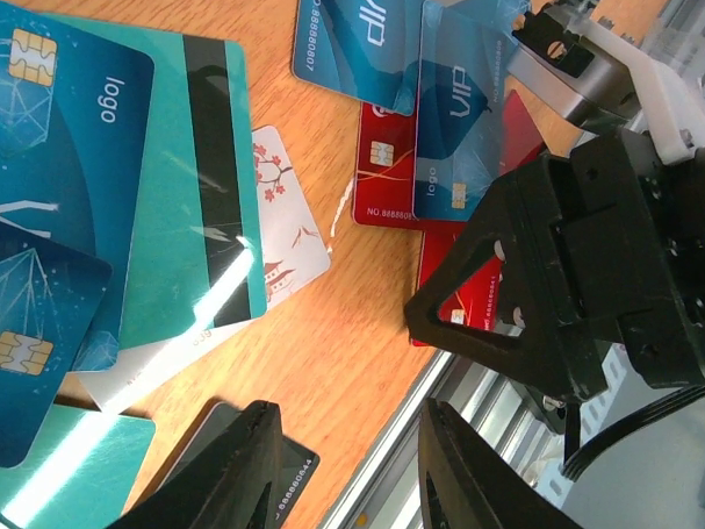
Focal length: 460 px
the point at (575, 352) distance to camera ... 12.6 centimeters
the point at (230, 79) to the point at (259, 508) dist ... 11.6 centimeters
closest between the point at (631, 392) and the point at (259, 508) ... The point at (259, 508)
